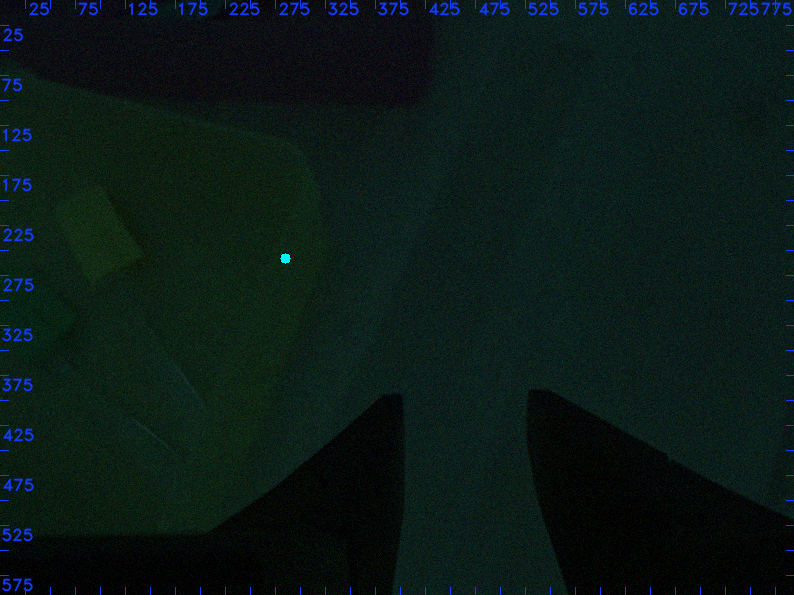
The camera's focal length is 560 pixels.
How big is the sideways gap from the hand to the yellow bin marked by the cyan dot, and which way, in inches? 2.6 inches left
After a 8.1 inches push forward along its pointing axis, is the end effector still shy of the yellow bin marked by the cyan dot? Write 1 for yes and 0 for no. 0
